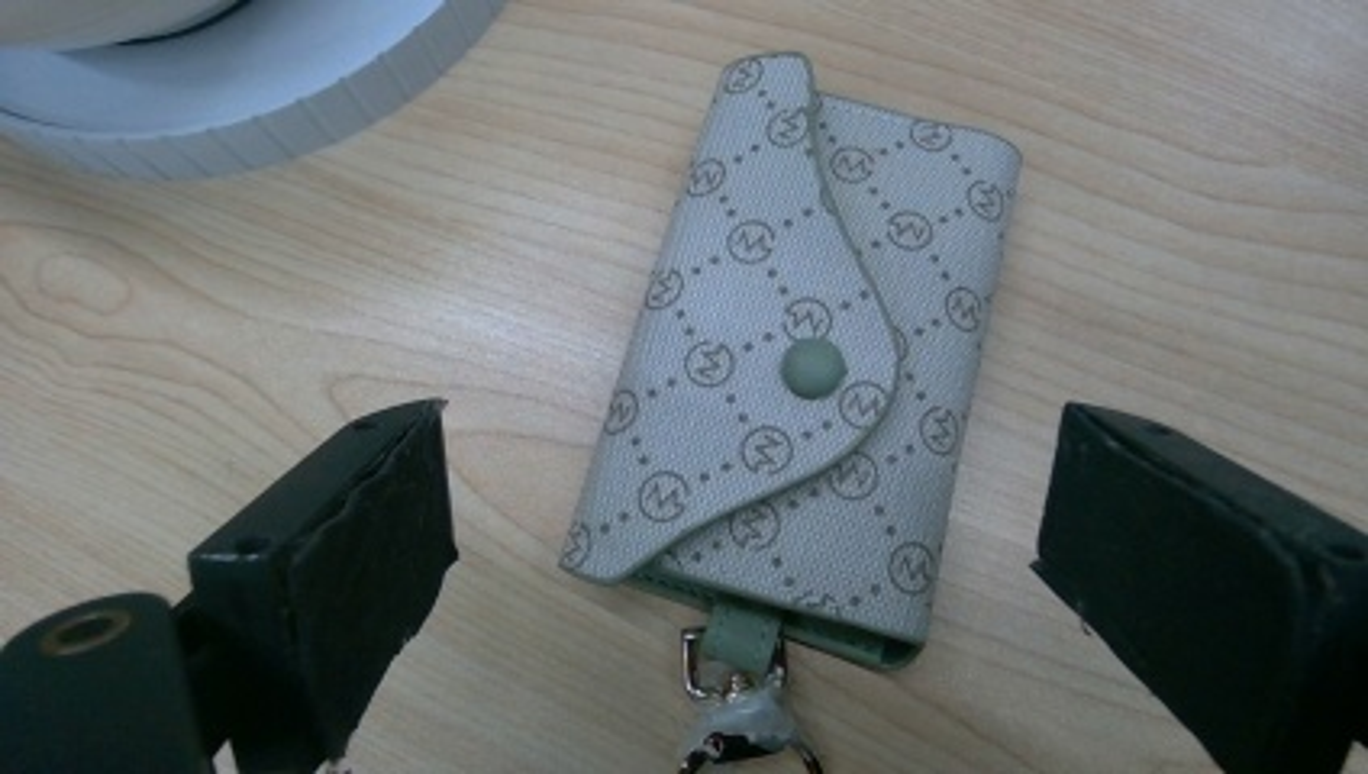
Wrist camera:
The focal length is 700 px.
If a sorter got both items wrong, which would it have put in the 'small' bin: the grey monogram pouch or the round snap button located at (814, 362)?
=> the grey monogram pouch
If the round snap button located at (814, 362) were tagged 'small' and the grey monogram pouch tagged 'large', would the tags be wrong?
=> no
